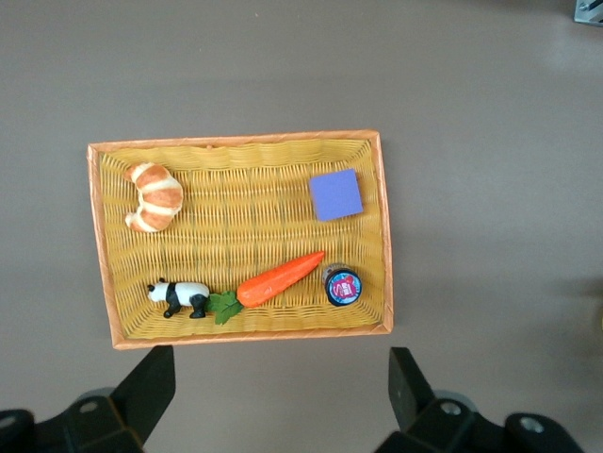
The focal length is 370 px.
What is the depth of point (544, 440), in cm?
9.0
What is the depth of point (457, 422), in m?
0.10
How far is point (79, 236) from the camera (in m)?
0.55
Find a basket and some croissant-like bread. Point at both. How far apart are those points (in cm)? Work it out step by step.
Basket: pixel (246, 221), depth: about 55.4 cm
Croissant-like bread: pixel (160, 191), depth: about 50.0 cm
Gap across the image: about 11.7 cm
Depth gap = 55.4 - 50.0 = 5.4 cm
Straight-line distance = sqrt(gap across the image^2 + depth gap^2) = sqrt(11.7^2 + 5.4^2) = 12.9 cm
